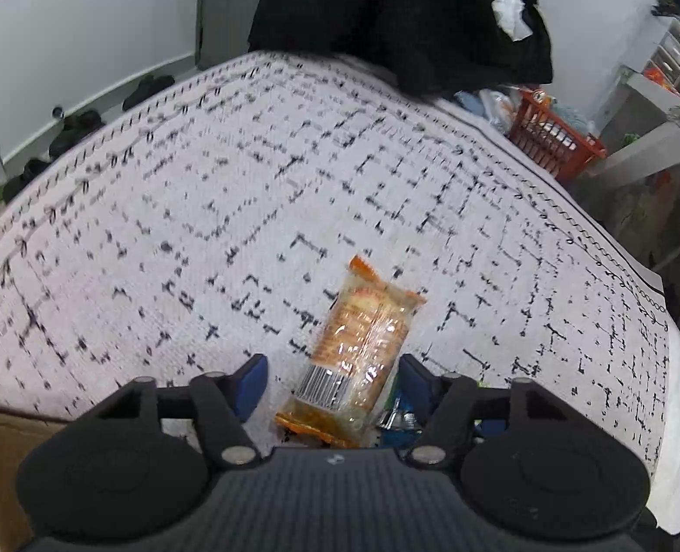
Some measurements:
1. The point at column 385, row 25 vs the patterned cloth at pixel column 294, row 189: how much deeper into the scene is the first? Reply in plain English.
The distance from the camera to the point at column 385, row 25 minus the distance to the patterned cloth at pixel column 294, row 189 comes out to 44 mm.
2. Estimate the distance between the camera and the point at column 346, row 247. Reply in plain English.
Measured from the camera, the point at column 346, row 247 is 213 mm away.
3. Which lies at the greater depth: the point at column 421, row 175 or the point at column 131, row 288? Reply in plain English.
Looking at the point at column 421, row 175 and the point at column 131, row 288, the one further back is the point at column 421, row 175.
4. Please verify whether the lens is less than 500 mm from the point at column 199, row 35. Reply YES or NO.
NO
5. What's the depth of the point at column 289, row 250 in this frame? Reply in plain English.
The distance from the camera to the point at column 289, row 250 is 203 mm.
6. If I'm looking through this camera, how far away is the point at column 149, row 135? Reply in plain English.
The camera sees the point at column 149, row 135 at a depth of 227 mm.
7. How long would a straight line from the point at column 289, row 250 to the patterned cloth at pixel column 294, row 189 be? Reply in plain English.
Measured point to point, the point at column 289, row 250 and the patterned cloth at pixel column 294, row 189 are 53 mm apart.
